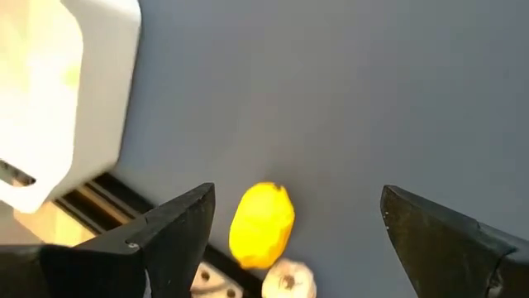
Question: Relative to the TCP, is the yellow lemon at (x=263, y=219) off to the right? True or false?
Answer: False.

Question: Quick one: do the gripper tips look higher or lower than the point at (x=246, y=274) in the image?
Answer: In the image, the gripper tips appear higher than the point at (x=246, y=274).

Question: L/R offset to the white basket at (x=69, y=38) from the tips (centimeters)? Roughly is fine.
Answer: 20 centimeters left.

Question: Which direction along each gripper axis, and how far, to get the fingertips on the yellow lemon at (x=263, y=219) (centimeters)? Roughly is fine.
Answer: 1 centimeter left / 6 centimeters down / 7 centimeters forward.

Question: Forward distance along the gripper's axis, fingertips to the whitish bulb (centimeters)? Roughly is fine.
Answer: 7 centimeters.

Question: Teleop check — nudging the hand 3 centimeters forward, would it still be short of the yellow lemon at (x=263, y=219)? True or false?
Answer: True.

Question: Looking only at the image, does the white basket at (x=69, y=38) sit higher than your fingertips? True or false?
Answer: True.

